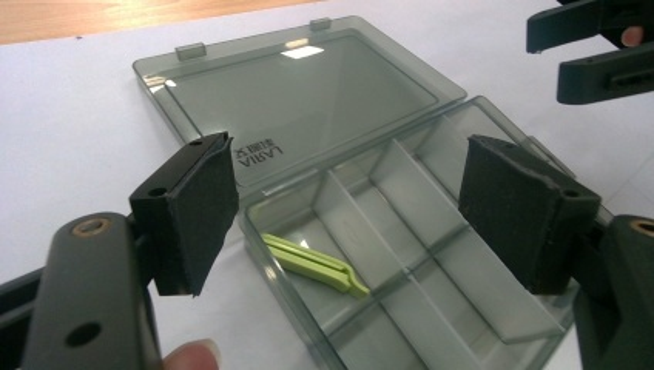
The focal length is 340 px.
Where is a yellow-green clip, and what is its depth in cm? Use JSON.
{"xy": [301, 259], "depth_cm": 17.2}
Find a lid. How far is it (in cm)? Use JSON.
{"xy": [307, 88], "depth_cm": 25.9}
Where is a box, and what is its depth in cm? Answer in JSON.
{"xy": [350, 124], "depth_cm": 25.0}
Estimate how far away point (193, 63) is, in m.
0.24
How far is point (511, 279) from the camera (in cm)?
16.8
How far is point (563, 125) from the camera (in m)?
0.33
